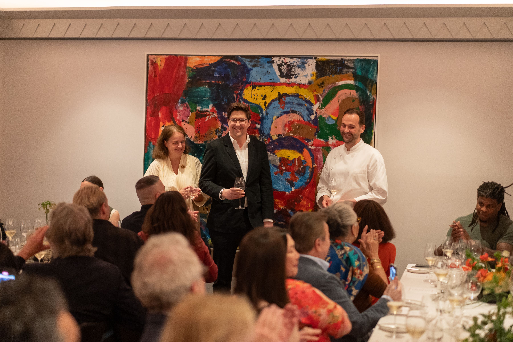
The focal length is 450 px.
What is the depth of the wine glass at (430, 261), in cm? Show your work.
Endpoints: (430, 243), (430, 283)
Actual size ≈ 26.3 cm
Size in pixels = 283 - 243 = 40 px
Depth = focal length × actual size / size in pixels = 450 × 26.3 / 40 = 295.9 cm
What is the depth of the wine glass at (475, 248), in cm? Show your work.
Endpoints: (477, 239), (477, 256)
Actual size ≈ 11.0 cm
Size in pixels = 256 - 239 = 17 px
Depth = focal length × actual size / size in pixels = 450 × 11.0 / 17 = 291.2 cm
